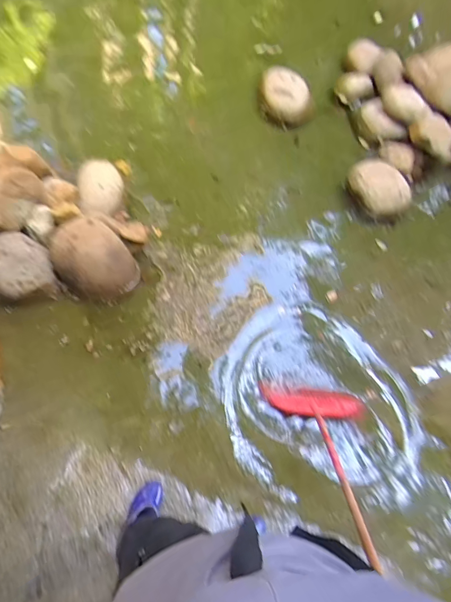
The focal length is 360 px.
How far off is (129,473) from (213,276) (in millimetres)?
794

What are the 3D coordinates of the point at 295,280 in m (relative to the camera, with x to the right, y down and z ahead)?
(0.296, -0.087, 1.540)

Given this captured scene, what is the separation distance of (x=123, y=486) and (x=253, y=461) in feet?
1.46

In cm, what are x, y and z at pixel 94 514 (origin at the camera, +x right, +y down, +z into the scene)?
(-41.2, 67.1, 114.4)

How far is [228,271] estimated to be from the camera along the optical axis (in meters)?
1.52

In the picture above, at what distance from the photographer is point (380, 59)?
73.09 inches

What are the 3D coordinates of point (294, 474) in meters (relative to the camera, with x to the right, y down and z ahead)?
(0.241, 0.609, 1.275)

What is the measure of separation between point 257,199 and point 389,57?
3.065ft

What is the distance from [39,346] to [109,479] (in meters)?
0.56

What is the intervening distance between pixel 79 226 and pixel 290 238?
1.12 m

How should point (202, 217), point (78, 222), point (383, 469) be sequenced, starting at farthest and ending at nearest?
point (202, 217) → point (78, 222) → point (383, 469)

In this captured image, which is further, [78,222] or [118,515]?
[78,222]

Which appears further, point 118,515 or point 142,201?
point 142,201

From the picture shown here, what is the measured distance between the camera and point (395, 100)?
175.1cm

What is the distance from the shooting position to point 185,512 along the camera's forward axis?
1.18 meters

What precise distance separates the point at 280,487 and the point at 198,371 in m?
0.49

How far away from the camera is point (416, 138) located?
1.71 m

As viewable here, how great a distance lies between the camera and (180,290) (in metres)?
1.54

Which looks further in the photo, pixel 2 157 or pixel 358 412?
pixel 2 157

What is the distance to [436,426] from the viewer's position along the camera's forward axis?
5.026ft

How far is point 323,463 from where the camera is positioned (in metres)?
1.27

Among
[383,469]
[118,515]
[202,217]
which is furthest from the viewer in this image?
[202,217]

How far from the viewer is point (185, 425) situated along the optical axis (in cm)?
130.7
